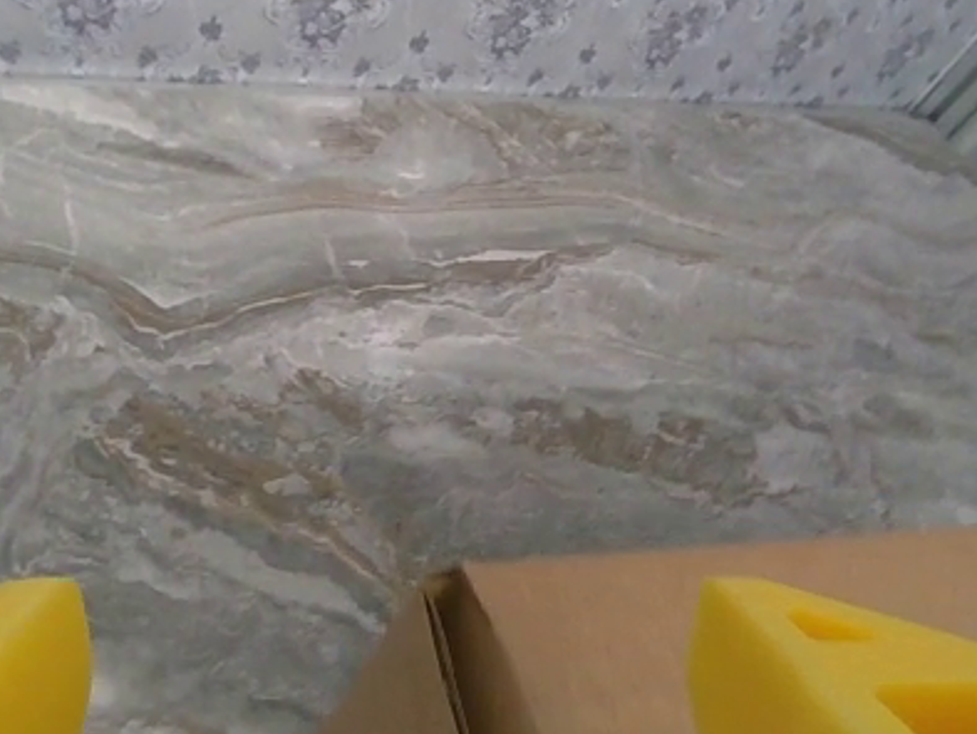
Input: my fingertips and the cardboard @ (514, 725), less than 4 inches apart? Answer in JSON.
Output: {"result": true}
